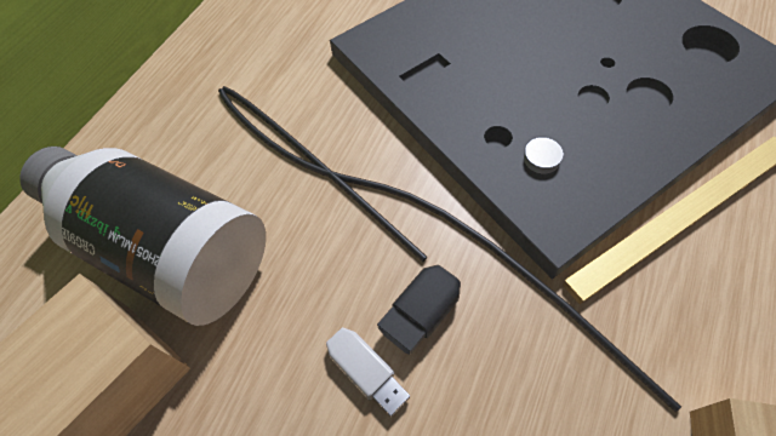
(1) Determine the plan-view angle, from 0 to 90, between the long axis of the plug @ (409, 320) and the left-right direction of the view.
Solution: About 50°
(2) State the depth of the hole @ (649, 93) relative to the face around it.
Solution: About 0.5 cm
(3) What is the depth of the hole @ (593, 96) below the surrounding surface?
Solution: About 0.4 cm
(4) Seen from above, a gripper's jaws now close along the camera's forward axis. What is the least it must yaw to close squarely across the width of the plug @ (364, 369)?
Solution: About 46°
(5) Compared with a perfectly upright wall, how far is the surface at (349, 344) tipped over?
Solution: About 89°
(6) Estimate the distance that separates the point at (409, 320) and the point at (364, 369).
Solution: About 3.0 cm
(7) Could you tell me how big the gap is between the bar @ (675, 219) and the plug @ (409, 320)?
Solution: About 5.1 cm
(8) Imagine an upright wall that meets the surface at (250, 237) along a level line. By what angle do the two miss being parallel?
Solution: About 0°
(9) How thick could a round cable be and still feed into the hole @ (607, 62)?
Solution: About 0.9 cm
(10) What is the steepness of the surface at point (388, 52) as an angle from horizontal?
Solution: About 0°
